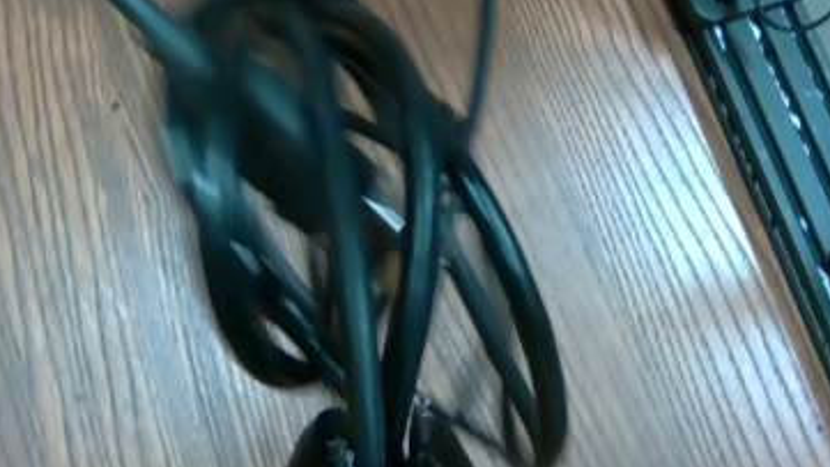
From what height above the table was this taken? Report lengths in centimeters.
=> It's 37 cm up.
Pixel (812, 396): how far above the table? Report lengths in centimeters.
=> It's 0 cm up.
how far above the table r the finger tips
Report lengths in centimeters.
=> I'd estimate 27 cm.
